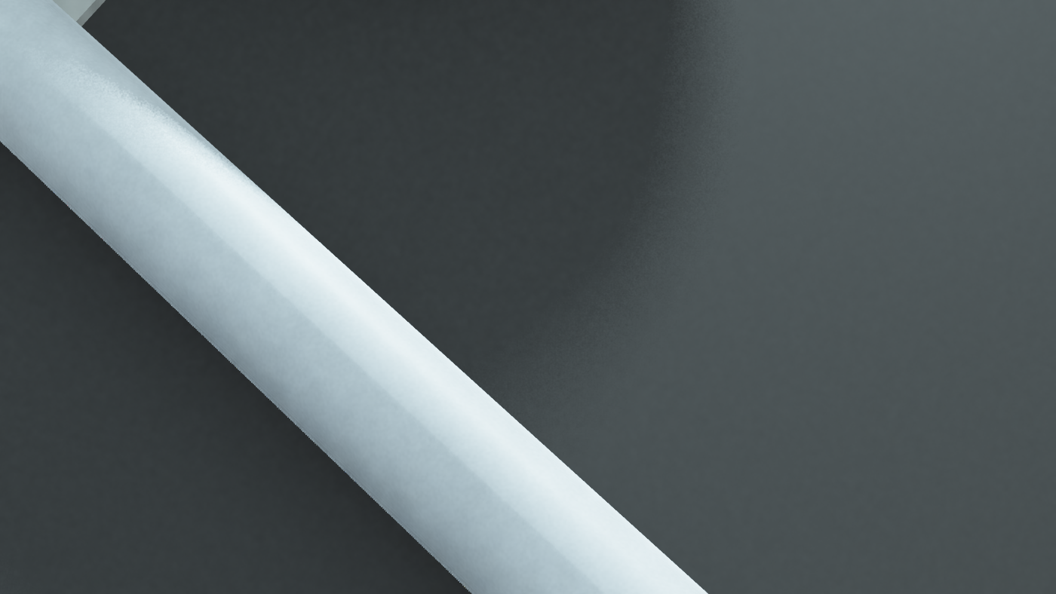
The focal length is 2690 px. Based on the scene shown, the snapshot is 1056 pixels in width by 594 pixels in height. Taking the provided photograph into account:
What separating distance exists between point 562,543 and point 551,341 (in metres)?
0.065

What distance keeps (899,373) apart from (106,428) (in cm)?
13.6

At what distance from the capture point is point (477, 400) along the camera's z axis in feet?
1.402

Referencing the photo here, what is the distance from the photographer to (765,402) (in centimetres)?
45.8

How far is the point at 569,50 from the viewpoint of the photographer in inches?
20.00

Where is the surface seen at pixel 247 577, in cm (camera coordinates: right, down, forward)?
(-4.6, 4.6, 43.8)

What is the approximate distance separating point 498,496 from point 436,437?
15 mm

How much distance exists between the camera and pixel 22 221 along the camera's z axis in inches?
19.04

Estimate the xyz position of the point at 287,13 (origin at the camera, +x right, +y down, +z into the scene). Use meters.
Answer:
(-0.046, -0.054, 0.514)

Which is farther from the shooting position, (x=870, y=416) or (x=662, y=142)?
(x=662, y=142)

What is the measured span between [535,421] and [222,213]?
0.208 feet

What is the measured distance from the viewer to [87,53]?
0.472 m

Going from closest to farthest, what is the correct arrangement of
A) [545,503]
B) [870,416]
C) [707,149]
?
1. [545,503]
2. [870,416]
3. [707,149]

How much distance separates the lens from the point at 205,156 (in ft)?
1.504

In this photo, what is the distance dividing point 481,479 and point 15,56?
0.400 feet

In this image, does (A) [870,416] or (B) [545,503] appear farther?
(A) [870,416]

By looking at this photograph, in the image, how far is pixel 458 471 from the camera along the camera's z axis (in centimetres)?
41.8

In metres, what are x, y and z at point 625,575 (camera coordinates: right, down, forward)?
(0.015, 0.042, 0.405)

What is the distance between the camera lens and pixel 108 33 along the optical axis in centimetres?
51.1

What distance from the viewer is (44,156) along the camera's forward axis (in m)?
0.466

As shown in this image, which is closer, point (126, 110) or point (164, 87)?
point (126, 110)

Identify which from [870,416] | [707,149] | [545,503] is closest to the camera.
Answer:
[545,503]

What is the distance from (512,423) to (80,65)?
105 millimetres
